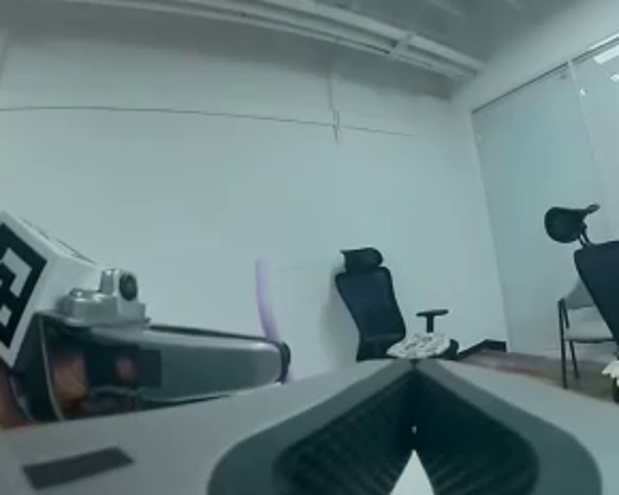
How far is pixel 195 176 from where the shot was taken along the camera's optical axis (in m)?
2.19

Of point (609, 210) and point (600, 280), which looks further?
point (609, 210)

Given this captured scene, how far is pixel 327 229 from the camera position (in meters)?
2.42

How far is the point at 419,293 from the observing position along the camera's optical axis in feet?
8.34

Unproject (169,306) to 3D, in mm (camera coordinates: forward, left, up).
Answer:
(2077, 872, -363)

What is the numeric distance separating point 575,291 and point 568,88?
5.184ft

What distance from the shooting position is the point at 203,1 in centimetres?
178.6

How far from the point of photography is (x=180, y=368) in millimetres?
167

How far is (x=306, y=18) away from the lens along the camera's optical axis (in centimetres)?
200.8

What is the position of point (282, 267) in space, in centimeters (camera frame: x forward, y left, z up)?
(230.3, 18.4, -13.9)

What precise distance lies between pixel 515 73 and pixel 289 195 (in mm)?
2206

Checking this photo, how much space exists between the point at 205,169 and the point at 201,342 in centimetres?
221.2

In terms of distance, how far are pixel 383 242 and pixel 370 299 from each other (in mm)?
534

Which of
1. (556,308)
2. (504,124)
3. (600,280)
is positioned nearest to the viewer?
(600,280)

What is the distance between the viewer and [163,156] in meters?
2.14

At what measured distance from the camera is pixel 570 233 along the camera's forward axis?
1091 mm

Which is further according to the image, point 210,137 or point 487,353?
point 487,353

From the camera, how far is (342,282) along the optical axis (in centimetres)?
214.9

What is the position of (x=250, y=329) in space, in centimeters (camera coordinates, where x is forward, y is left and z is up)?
(220.4, 39.3, -53.4)

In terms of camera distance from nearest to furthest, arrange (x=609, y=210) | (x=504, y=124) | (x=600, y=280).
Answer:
(x=600, y=280) < (x=609, y=210) < (x=504, y=124)

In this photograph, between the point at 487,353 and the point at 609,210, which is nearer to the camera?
the point at 609,210

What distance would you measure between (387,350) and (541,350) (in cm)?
147.3

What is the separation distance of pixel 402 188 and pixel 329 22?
1.45 m
